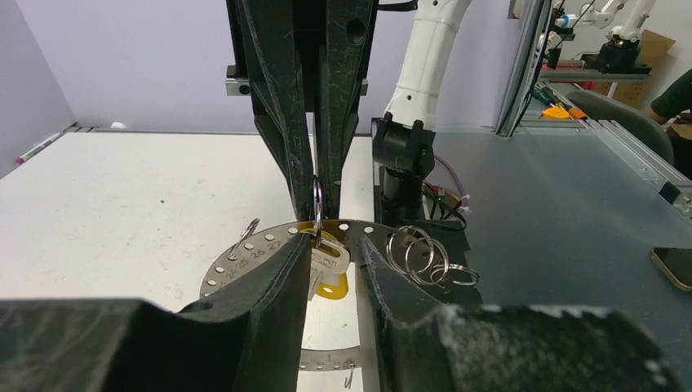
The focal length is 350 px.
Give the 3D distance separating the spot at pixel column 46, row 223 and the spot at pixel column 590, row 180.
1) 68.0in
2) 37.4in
2)

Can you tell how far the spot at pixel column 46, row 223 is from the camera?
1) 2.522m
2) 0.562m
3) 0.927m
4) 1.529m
2)

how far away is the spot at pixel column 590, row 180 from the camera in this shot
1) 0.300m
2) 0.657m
2)

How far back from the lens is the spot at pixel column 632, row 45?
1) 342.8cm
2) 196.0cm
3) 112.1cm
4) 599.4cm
3)

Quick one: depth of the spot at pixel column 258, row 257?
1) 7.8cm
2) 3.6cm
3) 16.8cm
3)

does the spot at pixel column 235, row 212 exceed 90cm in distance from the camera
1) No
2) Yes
1)

